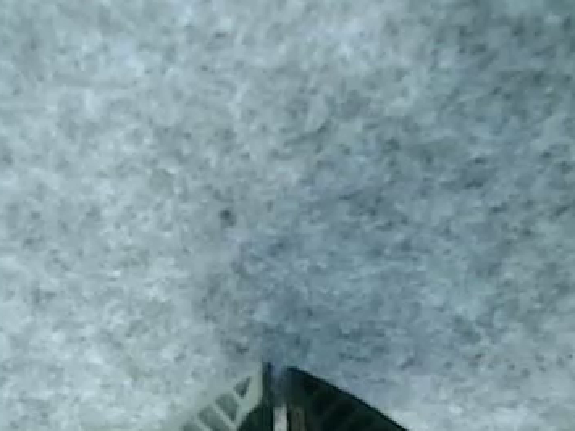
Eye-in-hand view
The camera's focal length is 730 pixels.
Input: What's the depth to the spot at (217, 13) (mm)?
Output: approximately 87 mm
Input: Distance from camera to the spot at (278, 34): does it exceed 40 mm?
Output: yes
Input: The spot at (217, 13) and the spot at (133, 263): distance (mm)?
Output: approximately 37 mm
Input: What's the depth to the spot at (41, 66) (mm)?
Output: approximately 90 mm
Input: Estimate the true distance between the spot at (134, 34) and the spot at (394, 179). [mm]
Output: approximately 38 mm
